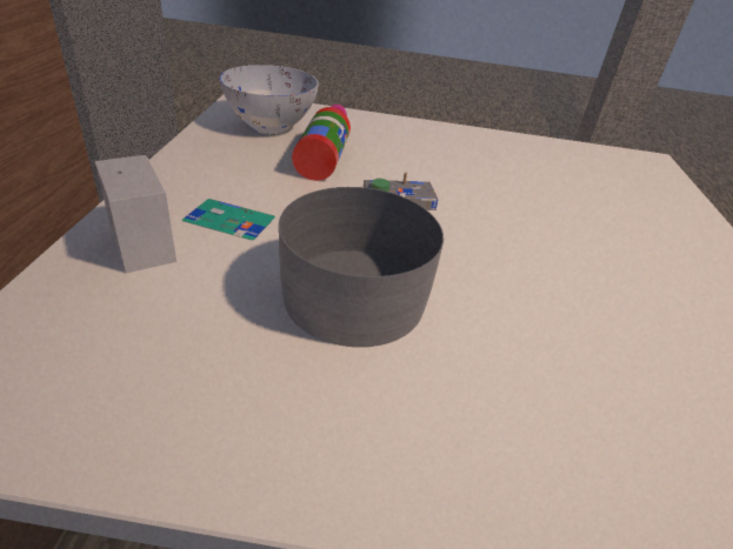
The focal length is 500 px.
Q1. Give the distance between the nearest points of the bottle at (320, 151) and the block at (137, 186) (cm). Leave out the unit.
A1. 17.9

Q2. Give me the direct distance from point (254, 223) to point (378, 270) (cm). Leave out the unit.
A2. 15.2

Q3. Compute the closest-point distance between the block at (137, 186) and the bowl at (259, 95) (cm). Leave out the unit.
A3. 22.1

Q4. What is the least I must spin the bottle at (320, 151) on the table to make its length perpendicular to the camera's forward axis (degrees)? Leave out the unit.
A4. 83

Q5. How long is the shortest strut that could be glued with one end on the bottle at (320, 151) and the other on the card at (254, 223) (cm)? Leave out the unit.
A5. 9.6

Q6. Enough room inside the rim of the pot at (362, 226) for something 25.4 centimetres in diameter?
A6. no

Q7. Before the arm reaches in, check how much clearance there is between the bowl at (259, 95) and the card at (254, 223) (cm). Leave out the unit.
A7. 17.1

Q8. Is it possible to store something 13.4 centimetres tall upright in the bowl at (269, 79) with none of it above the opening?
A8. no

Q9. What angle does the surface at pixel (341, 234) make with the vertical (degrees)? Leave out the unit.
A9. 4

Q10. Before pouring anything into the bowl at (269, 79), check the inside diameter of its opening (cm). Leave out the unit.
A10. 13.5

